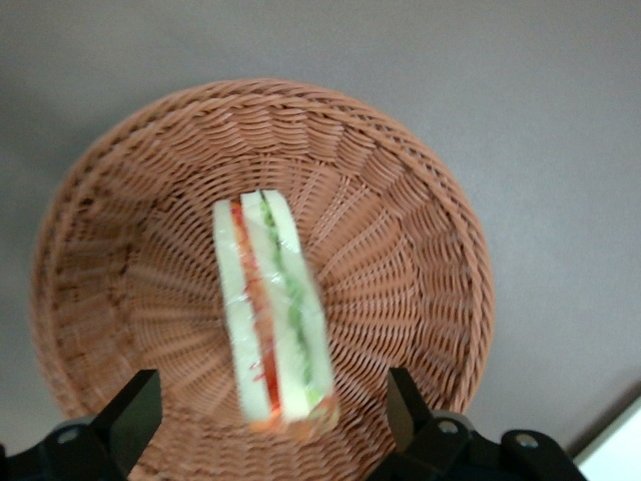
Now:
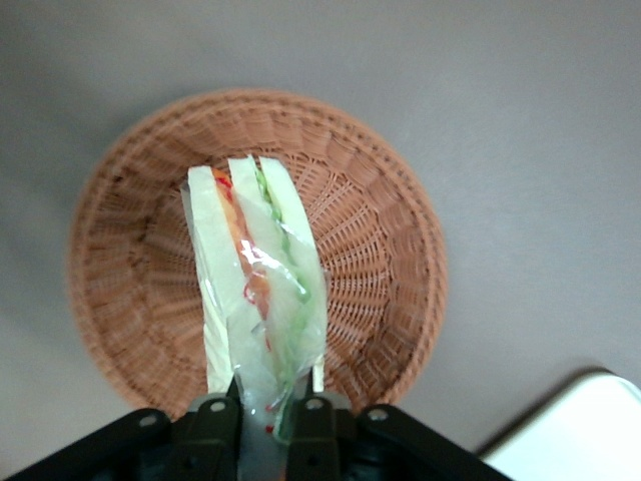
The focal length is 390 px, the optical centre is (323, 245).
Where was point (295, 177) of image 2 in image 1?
[302, 185]
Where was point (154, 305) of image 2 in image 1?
[144, 348]
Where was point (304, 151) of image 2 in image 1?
[310, 153]
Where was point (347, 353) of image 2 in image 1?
[376, 385]
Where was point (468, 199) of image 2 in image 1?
[503, 194]
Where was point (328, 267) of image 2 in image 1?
[347, 288]
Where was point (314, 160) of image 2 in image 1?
[322, 163]
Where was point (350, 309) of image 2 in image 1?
[376, 333]
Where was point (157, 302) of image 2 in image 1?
[148, 344]
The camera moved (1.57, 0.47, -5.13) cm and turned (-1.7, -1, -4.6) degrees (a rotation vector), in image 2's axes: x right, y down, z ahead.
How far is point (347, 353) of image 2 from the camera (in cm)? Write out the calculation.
Same point in image 1: (376, 385)
Lens distortion: small
With the camera's turn undone = (376, 385) rotated by (1.7, 1, 4.6) degrees = (372, 376)
Disparity in x = 372 − 347 = 25 px
Pixels from centre = 372 − 323 = 49 px
Depth = (focal length × move right − pixels from centre × move ahead) / disparity = (390 × 1.57 − 49 × (-5.13)) / 25 = (612.3 − (-251.37)) / 25 = 863.67 / 25 = 34.5 cm
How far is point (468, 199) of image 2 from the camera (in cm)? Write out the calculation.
Same point in image 1: (503, 194)
Lens distortion: small
With the camera's turn undone = (503, 194) rotated by (1.7, 1, 4.6) degrees = (516, 197)
Disparity in x = 516 − 468 = 48 px
Pixels from centre = 516 − 323 = 193 px
Depth = (focal length × move right − pixels from centre × move ahead) / disparity = (390 × 1.57 − 193 × (-5.13)) / 48 = (612.3 − (-990.09)) / 48 = 1602.39 / 48 = 33.4 cm
